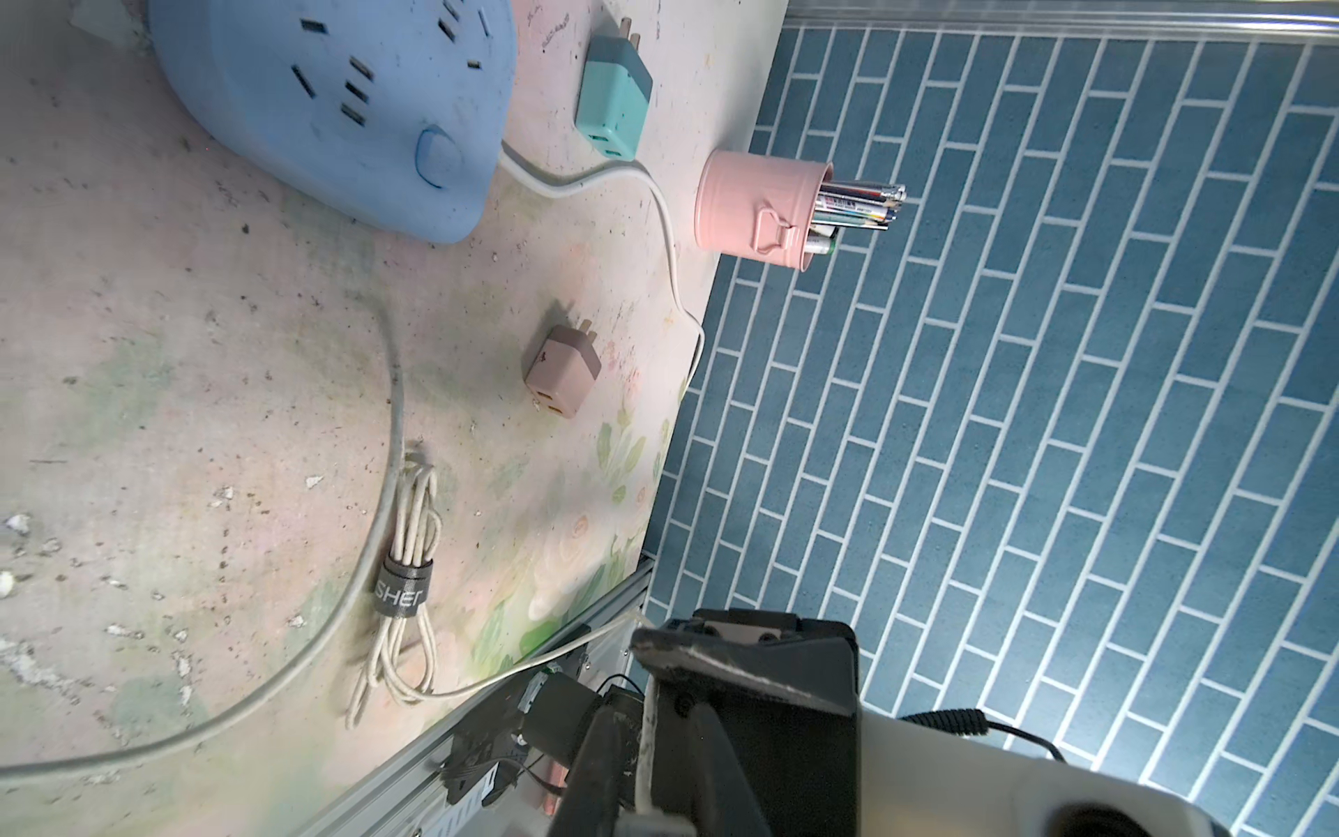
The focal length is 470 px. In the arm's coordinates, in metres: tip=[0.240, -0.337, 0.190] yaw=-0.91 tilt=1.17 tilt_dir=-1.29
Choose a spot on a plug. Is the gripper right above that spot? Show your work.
Plug: at (616, 79)
Going straight down, the gripper lands at: (144, 448)
Gap right in the image ~ 0.256 m
Gap up in the image ~ 0.046 m
Image right, in the arm's axes = (cos(yaw), sin(yaw)) = (cos(-0.91), sin(-0.91)) = (0.614, -0.790)
Image up, in the arm's axes = (-sin(yaw), cos(yaw)) = (0.790, 0.614)
Move = gap right * image right + gap up * image up = 0.256 * (0.614, -0.790) + 0.046 * (0.790, 0.614) = (0.194, -0.174) m
Target = tip + move = (0.240, -0.337) + (0.194, -0.174) = (0.434, -0.511) m
Length of the move = sqrt(0.194**2 + (-0.174)**2) = 0.261 m
Lined up (within 0.02 m)? 0.261 >= 0.02, so no
